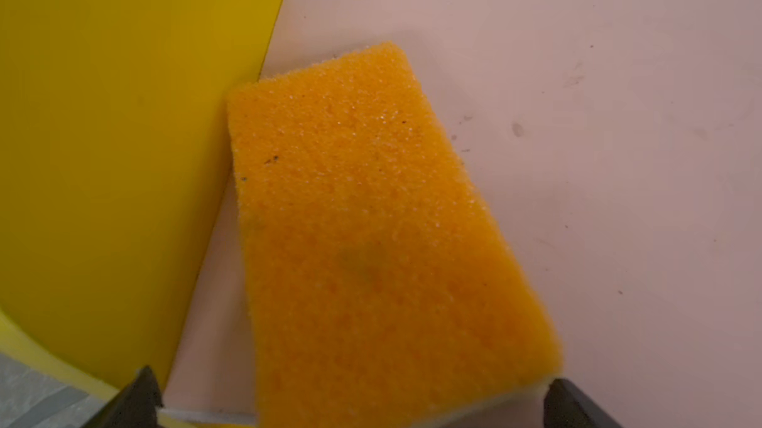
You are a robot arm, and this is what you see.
which direction should the robot hand go, and how much, to face the pink board at <695, 179> straight on Answer: The sideways and vertical offset from the gripper's axis to the pink board at <695, 179> is 10.9 cm right and 2.5 cm up.
Sideways and up-down adjustment to point the claw at the orange sponge at <375, 245>? Answer: Aligning the claw with the orange sponge at <375, 245> in the end effector's frame takes 0.8 cm right and 1.9 cm up.
